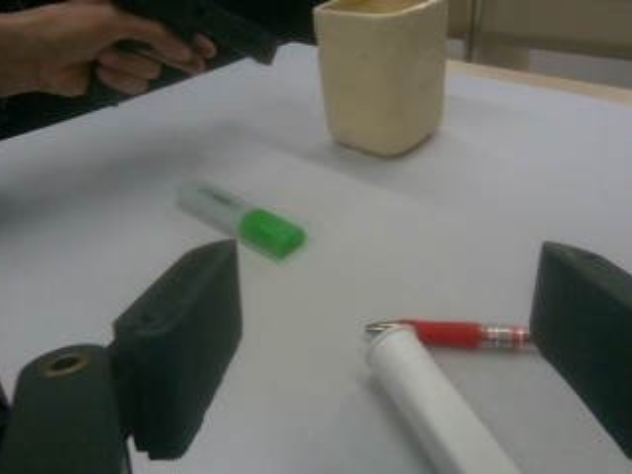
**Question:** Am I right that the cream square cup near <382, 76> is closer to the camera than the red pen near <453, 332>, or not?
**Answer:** nope

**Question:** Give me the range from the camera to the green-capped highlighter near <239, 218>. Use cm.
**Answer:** Maybe 29.4 cm.

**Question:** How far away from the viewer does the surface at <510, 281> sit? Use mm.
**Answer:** Somewhere near 232 mm.

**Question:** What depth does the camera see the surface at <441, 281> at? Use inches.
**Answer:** Roughly 9.4 in.

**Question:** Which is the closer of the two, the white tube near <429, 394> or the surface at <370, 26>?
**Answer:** I'd say the white tube near <429, 394>.

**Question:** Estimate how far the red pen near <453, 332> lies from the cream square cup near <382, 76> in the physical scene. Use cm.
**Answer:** About 19.8 cm apart.

